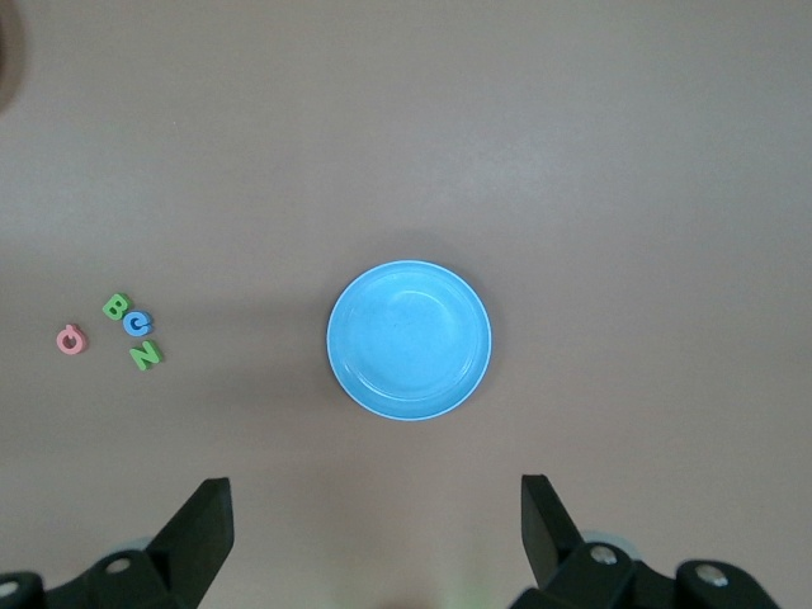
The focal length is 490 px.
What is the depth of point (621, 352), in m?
0.61
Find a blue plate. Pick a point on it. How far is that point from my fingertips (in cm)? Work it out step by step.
Where the fingertips would meet: at (376, 485), depth ≈ 16.4 cm
Blue plate: at (410, 326), depth ≈ 61.0 cm
Forward = object depth − fingertip depth = 61.0 − 16.4 = 44.6 cm
Right of the fingertips ≈ 1.3 cm
Down from the fingertips ≈ -3.5 cm
Distance = √(forward² + right² + down²) = √(44.6² + 1.3² + (-3.5)²) = 44.8 cm
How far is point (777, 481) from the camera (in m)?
0.64
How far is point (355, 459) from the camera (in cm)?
64.5
